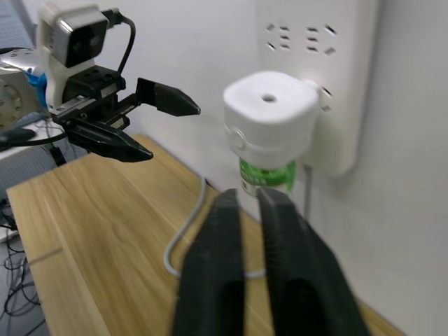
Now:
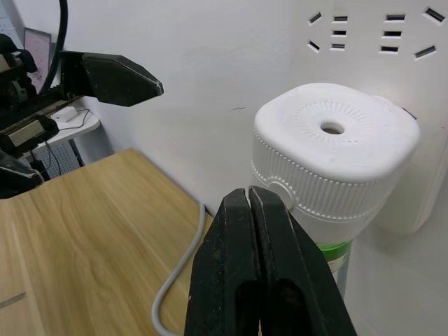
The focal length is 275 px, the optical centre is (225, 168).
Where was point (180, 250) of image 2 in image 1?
[184, 213]
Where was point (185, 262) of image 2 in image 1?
[189, 222]
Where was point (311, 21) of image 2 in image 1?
[267, 29]
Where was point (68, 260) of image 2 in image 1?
[93, 224]
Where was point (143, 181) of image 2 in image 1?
[152, 160]
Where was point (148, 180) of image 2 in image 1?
[156, 159]
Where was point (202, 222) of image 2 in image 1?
[203, 192]
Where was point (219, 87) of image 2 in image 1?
[211, 77]
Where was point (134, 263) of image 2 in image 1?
[148, 224]
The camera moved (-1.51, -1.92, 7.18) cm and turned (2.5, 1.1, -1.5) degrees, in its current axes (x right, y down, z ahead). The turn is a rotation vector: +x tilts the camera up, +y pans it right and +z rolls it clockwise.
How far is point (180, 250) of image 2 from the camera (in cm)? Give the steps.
In image 1: (184, 213)
Lens distortion: small
Corrected for the turn = (184, 213) rotated by (-2.5, -1.1, 1.5) degrees = (177, 224)
Shift in y = 224 - 250 = -26 px
Pixels from centre = 224 - 168 = 56 px
Depth = (focal length × move down - pixels from centre × move ahead) / shift = (275 × (-1.92) - 56 × 7.18) / (-26) = (-528 - 402.08) / (-26) = -930.08 / (-26) = 35.8 cm
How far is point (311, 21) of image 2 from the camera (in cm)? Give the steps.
In image 1: (267, 29)
Lens distortion: small
Corrected for the turn = (267, 29) rotated by (-2.5, -1.1, 1.5) degrees = (264, 45)
Shift in x = 264 - 311 = -47 px
Pixels from centre = 264 - 225 = 39 px
Depth = (focal length × move right - pixels from centre × move ahead) / shift = (275 × (-1.51) - 39 × 7.18) / (-47) = (-415.25 - 280.02) / (-47) = -695.27 / (-47) = 14.8 cm
